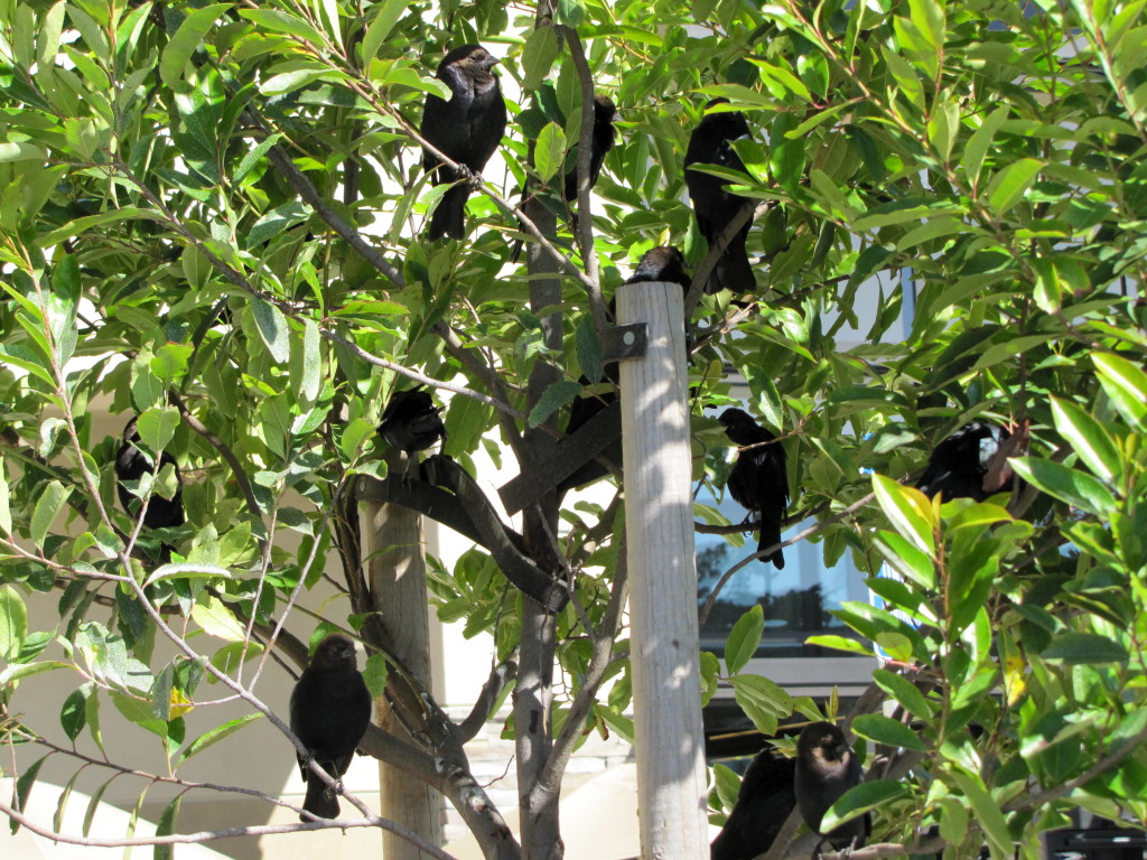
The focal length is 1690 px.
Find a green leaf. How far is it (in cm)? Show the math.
Pixel: (1065, 484)
Opposite edges: (1010, 459), (1113, 507)
Span in pixels = sqrt((1113 - 1010)**2 + (507 - 459)**2) = 114 px
True span ~ 8.0 cm
Depth = focal length * true span / span in pixels = 1690 * 8.0 / 114 = 118.6 cm
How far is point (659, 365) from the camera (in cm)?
147.5
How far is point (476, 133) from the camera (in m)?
1.725
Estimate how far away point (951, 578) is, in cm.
121.6
